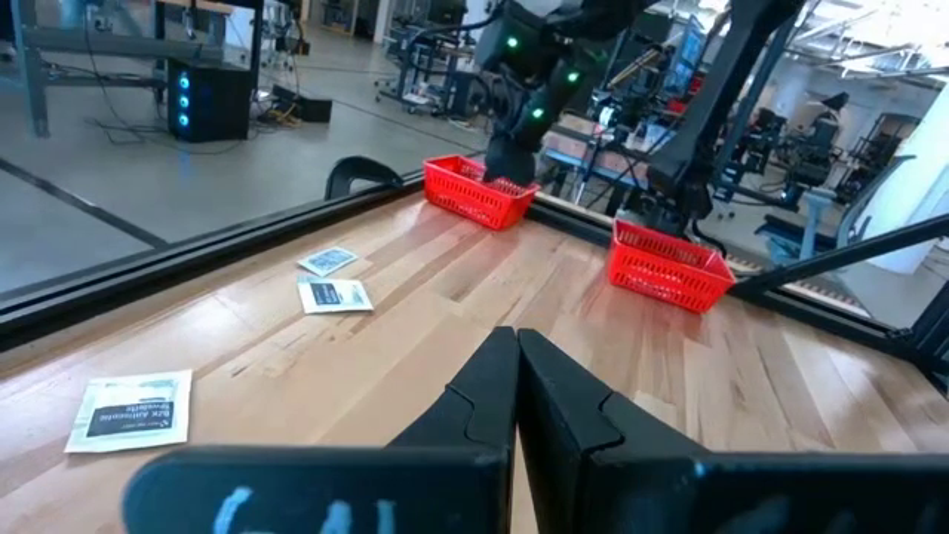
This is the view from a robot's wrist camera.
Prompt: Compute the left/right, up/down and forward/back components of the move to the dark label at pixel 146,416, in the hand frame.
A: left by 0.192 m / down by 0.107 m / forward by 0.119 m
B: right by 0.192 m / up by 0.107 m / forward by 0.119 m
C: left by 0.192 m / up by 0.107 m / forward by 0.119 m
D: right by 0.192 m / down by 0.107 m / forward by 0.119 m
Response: A

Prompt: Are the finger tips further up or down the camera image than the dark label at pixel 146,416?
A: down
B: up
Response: B

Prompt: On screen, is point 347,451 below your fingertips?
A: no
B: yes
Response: B

